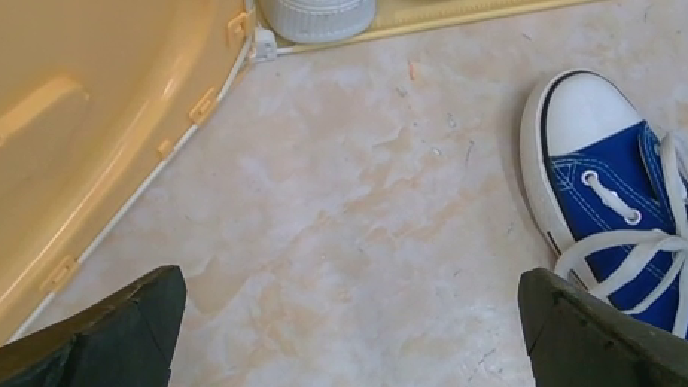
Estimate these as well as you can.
L/R of the blue sneaker near (617, 197) w.r.t. gripper = right
end effector to the blue sneaker near (617, 197) axial = 149mm
